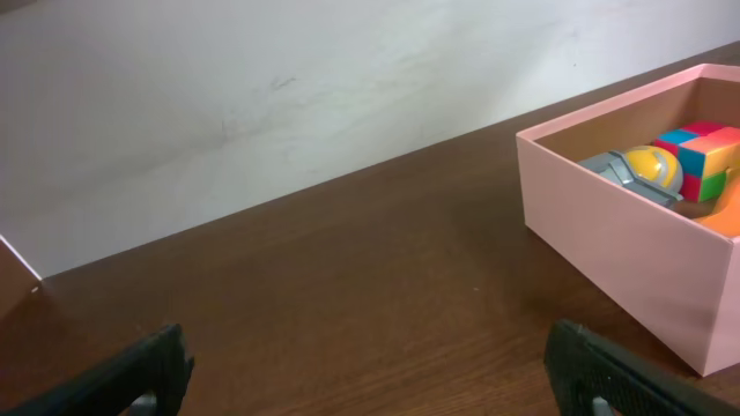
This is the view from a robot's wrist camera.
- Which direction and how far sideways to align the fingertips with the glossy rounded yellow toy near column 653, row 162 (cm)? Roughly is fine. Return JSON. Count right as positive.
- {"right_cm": 24}
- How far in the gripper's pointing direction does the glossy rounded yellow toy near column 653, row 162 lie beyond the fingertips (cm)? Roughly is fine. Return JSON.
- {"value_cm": 23}
